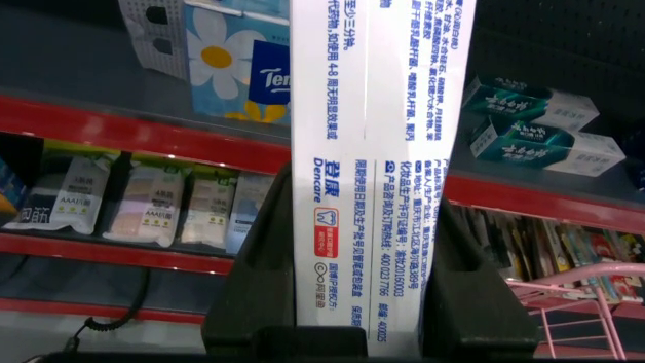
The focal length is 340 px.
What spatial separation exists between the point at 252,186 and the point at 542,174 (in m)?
0.57

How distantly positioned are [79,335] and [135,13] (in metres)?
1.07

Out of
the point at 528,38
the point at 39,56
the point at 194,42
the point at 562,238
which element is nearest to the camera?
the point at 194,42

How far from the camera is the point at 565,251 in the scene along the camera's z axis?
951 mm

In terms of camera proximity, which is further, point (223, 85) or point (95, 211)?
point (95, 211)

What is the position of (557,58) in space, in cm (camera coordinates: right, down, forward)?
(44.9, -23.6, 65.4)

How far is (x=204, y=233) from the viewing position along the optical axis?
0.73 m

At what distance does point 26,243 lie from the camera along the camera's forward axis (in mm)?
673

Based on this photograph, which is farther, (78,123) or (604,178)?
(604,178)

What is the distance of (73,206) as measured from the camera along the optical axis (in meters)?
0.68

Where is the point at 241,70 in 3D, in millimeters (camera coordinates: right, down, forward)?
(-83, -112, 344)

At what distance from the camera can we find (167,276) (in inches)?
41.67

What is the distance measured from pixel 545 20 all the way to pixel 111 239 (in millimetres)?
916

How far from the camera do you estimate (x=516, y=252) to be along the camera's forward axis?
3.018ft

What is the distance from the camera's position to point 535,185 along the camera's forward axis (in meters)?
0.48

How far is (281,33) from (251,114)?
0.11 m

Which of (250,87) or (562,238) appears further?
(562,238)

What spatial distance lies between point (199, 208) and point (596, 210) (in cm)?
72.4

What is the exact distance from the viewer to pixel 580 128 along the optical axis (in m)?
0.57

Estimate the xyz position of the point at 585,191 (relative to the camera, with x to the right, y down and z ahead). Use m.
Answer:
(0.383, 0.015, 0.497)

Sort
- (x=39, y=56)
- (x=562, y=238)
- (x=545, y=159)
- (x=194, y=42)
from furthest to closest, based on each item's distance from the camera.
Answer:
(x=562, y=238)
(x=545, y=159)
(x=39, y=56)
(x=194, y=42)

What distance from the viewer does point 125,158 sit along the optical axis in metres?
0.78

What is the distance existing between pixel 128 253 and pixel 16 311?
0.60 meters
